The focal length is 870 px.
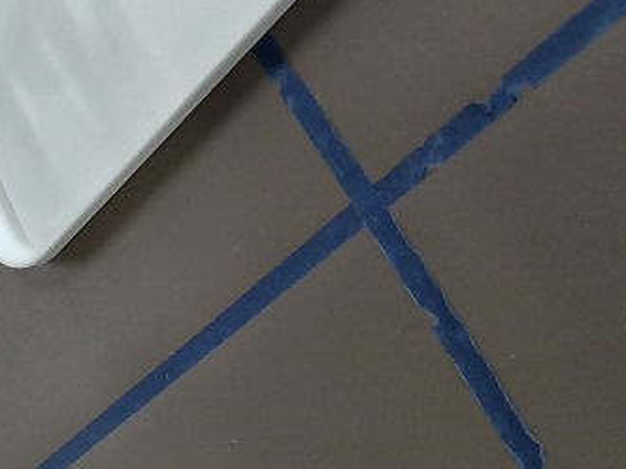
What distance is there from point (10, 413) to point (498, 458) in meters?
0.241

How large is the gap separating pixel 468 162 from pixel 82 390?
20.0 cm

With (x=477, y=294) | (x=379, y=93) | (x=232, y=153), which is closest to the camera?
(x=477, y=294)

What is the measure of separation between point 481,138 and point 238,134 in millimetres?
96

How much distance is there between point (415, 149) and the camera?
11.84 inches

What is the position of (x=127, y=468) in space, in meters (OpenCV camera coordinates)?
(-0.080, 0.101, 0.364)

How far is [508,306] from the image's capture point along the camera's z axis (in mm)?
282

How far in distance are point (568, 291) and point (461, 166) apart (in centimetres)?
5.2

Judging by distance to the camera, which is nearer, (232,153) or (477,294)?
(477,294)

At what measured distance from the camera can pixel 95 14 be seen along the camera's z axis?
381mm

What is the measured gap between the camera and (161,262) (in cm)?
35.8

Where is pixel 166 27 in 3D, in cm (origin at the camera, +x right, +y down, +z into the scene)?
(-6.0, -8.4, 35.9)

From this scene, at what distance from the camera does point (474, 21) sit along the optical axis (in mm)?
292

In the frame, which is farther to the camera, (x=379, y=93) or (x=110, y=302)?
(x=110, y=302)

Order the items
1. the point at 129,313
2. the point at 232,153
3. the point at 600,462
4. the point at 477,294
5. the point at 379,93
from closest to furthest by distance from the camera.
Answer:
the point at 600,462, the point at 477,294, the point at 379,93, the point at 232,153, the point at 129,313

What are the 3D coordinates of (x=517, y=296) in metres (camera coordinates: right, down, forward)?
(0.063, 0.020, 0.281)

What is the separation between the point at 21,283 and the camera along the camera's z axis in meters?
0.404

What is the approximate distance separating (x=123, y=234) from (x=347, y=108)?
116 mm

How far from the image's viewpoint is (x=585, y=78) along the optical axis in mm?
274

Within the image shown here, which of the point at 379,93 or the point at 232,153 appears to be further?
the point at 232,153

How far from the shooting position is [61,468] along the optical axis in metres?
0.387

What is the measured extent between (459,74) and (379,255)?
0.064 m

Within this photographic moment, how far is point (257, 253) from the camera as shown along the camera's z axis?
33.3 centimetres
